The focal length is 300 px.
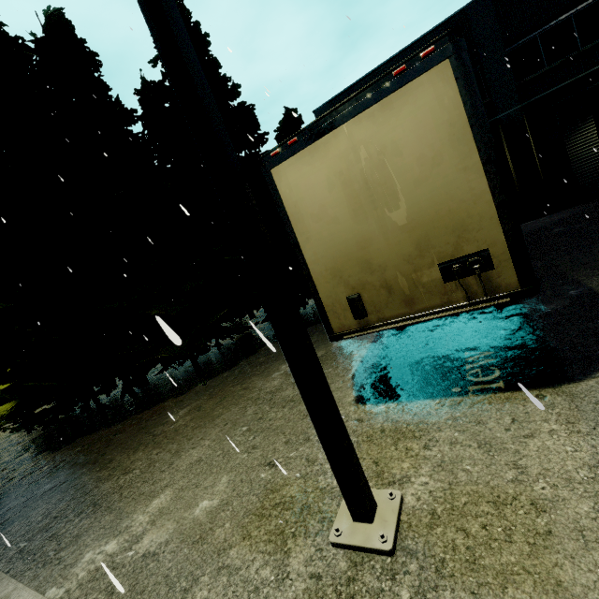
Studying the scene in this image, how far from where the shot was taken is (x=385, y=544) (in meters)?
2.21

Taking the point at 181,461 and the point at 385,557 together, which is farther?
the point at 181,461

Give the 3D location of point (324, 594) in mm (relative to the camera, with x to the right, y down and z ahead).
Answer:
(174, 2068, 2098)

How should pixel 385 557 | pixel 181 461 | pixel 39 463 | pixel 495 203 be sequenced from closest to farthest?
pixel 385 557
pixel 495 203
pixel 181 461
pixel 39 463

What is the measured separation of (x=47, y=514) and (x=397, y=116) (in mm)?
7499

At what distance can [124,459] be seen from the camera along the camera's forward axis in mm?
5742

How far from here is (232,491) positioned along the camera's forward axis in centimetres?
356

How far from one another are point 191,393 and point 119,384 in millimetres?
9166

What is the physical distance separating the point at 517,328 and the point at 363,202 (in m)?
3.41

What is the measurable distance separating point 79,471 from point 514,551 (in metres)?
7.35

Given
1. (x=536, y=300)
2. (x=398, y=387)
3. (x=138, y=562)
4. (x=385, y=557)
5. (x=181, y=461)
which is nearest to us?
(x=385, y=557)

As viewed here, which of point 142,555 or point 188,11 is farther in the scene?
point 188,11

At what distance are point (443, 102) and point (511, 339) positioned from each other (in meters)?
3.46

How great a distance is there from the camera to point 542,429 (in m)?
2.72

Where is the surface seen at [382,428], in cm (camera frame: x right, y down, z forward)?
(100, 156, 362)

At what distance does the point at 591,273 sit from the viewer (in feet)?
18.5

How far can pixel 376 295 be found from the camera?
3.60 meters

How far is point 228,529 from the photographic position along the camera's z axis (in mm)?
3018

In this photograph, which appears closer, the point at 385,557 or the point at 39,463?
the point at 385,557

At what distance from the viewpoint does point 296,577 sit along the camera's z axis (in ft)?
7.50

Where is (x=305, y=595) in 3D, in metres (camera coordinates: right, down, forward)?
(0.04, 2.12, 2.14)

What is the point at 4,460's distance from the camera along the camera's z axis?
364 inches

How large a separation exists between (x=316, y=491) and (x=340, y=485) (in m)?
0.78
